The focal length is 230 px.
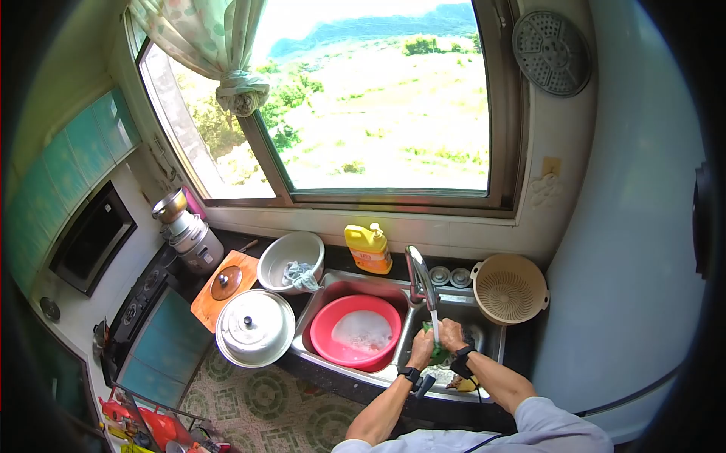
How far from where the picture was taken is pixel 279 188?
0.929m

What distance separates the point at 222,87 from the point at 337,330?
0.983 meters

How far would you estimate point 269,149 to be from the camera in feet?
2.658

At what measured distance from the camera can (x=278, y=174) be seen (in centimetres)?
87.4

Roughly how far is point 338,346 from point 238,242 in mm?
1383

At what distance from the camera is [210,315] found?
881 millimetres

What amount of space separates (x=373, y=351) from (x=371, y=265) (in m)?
0.347

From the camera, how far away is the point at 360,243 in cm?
80.5

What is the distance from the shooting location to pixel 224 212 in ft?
4.363

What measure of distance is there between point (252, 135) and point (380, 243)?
2.032ft

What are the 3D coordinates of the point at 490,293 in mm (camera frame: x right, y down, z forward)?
(463, 253, 685)

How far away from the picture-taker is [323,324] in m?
0.829

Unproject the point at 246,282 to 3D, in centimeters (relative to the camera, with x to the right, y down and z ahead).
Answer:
(-53.8, 29.6, 100.0)

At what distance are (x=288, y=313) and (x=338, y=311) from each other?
199 mm

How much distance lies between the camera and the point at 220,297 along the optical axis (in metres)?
0.944

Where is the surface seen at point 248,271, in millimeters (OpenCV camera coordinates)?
(-553, 252, 1055)

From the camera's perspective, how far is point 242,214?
1.307 meters
